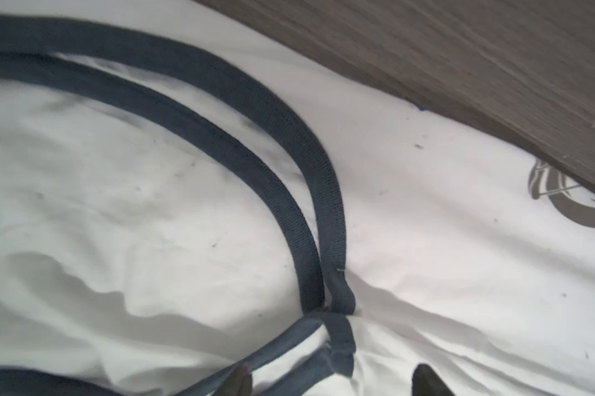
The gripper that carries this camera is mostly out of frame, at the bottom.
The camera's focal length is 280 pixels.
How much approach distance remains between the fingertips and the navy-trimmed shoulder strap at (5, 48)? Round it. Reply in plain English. To be level with the navy-trimmed shoulder strap at (5, 48), the gripper must still advance 10 centimetres.
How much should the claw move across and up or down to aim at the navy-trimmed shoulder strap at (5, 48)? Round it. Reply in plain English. Lining up the fingers on the navy-trimmed shoulder strap at (5, 48) means moving them 15 centimetres to the left and 10 centimetres up.
